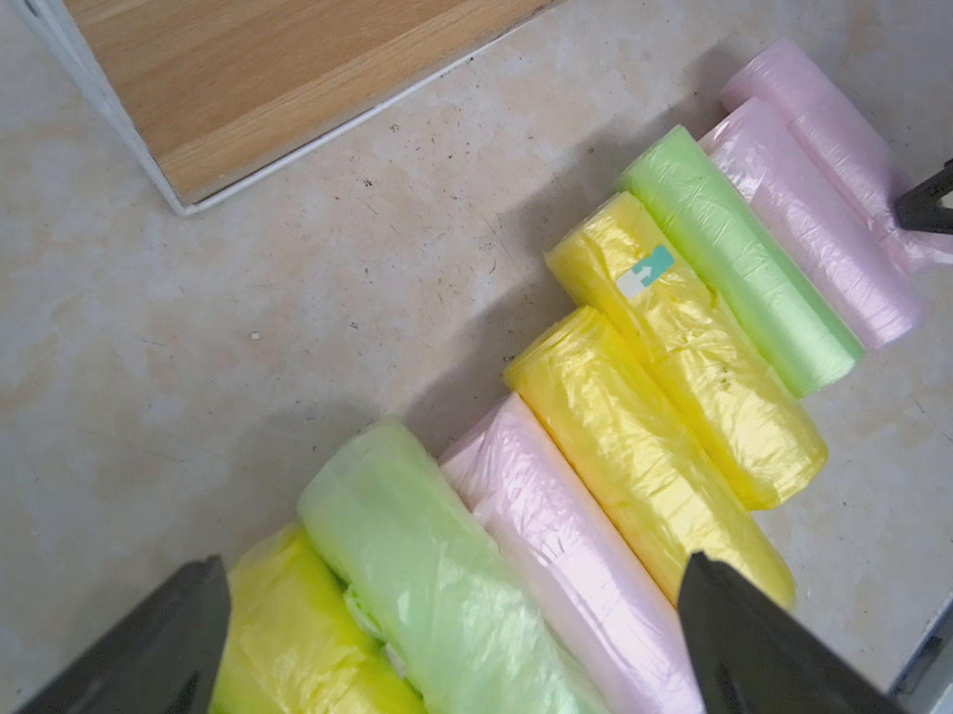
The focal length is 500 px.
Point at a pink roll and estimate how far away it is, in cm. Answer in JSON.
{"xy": [844, 146], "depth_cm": 26.3}
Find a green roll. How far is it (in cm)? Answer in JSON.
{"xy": [804, 338], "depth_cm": 22.1}
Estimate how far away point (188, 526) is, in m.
0.207
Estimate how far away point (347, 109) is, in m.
0.253
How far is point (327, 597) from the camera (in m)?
0.175
